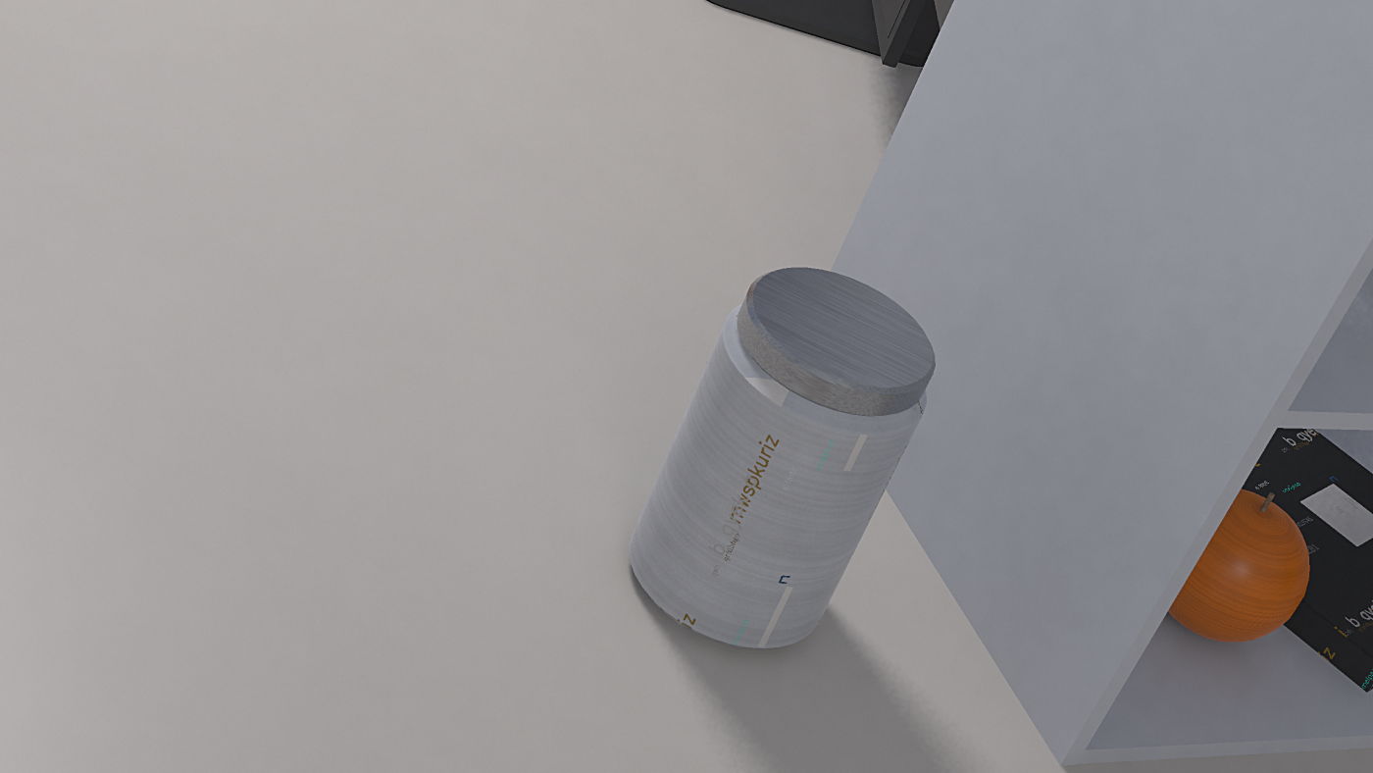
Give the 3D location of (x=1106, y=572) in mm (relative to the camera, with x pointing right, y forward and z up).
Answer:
(176, 1109, -78)

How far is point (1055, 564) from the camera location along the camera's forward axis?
1139mm

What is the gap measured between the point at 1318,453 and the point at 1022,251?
28.7cm

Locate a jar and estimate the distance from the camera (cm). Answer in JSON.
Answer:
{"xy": [782, 457], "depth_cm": 105.8}

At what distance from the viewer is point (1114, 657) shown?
1.10 metres

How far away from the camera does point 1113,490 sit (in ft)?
3.63

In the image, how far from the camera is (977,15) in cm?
120.0

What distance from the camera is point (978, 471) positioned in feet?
3.90

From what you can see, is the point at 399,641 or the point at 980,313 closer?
the point at 399,641

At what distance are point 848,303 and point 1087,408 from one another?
0.385ft

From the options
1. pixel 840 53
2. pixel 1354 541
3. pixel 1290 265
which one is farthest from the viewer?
pixel 840 53

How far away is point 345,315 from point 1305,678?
477 millimetres

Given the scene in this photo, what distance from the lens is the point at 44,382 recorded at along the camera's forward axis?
1103 millimetres

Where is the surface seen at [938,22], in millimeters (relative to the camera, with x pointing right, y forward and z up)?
(159, 1674, 231)

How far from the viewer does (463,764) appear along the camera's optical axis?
1.01m

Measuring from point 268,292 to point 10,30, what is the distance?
0.22m

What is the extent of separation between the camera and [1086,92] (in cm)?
113.0

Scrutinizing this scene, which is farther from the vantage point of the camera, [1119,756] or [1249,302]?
[1119,756]
